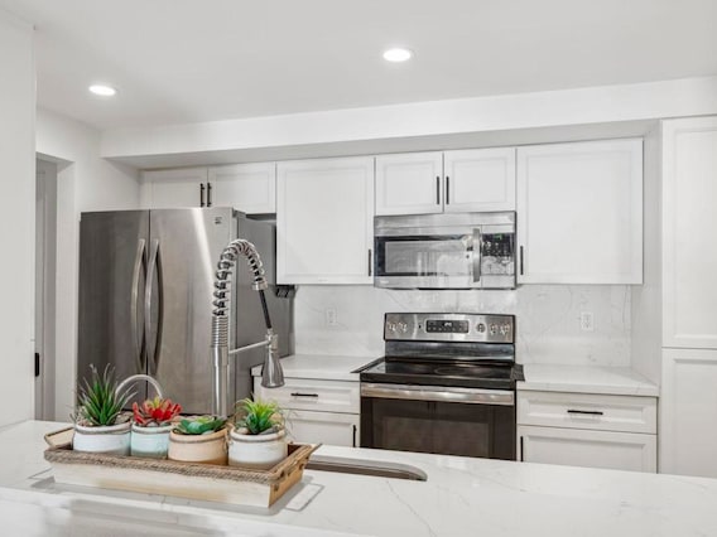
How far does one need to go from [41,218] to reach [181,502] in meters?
2.73

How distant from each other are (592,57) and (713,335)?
1.37 metres

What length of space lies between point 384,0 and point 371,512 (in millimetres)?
1566

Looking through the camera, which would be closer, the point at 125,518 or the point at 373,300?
the point at 125,518

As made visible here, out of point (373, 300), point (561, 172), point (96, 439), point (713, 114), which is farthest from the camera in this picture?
point (373, 300)

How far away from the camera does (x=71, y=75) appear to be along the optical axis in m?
2.55

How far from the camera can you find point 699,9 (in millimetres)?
1908

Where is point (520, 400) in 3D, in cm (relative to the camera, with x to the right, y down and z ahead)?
(80, 65, 277)

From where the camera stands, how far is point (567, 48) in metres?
2.22

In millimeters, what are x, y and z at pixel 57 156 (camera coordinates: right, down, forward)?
(-1645, -611, 3108)

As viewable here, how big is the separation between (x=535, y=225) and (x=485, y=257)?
32 cm

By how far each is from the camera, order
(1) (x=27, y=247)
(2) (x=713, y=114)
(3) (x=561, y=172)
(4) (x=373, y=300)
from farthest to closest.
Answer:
(4) (x=373, y=300) → (3) (x=561, y=172) → (2) (x=713, y=114) → (1) (x=27, y=247)

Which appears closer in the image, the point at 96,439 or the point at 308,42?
the point at 96,439

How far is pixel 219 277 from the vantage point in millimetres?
1350

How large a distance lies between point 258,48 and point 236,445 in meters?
1.64

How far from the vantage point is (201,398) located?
298 centimetres

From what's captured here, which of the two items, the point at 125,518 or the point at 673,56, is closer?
the point at 125,518

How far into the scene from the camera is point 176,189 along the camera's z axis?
3.71 meters

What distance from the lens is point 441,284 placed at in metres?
3.11

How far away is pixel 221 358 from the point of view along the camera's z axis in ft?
4.41

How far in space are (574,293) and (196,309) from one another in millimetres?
2143

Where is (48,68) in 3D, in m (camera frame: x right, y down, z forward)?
(-1.35, -0.87, 2.48)

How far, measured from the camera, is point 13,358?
6.35ft
